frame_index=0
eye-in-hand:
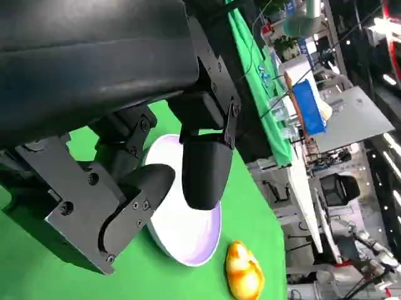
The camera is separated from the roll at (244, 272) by 0.43 meters.
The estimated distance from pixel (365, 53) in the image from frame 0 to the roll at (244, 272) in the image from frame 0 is 4.91 meters.
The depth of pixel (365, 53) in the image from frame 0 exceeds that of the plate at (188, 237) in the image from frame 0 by 3.74 meters.
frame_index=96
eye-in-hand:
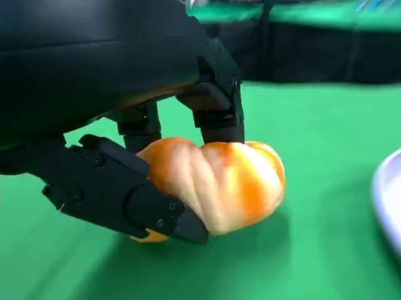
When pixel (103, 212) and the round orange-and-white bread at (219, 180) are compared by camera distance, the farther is the round orange-and-white bread at (219, 180).
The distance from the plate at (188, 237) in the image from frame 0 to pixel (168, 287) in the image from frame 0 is 0.08 meters.
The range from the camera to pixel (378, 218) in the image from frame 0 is 3.54 meters.
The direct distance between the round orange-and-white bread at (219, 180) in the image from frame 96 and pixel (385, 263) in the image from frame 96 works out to 0.11 meters.
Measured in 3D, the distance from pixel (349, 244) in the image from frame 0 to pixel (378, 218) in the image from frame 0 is 2.13 meters.
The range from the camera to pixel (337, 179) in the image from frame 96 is 0.21 meters.
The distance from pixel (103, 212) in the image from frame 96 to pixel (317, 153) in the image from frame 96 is 0.22 meters.
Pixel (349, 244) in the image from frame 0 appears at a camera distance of 1.93 meters.
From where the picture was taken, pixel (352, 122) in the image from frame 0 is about 1.24 meters away.
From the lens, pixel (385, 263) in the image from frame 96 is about 0.14 meters away.
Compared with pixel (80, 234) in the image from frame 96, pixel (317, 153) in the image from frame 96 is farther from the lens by 0.07 meters.
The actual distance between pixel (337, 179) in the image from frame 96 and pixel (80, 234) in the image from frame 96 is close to 0.21 meters.
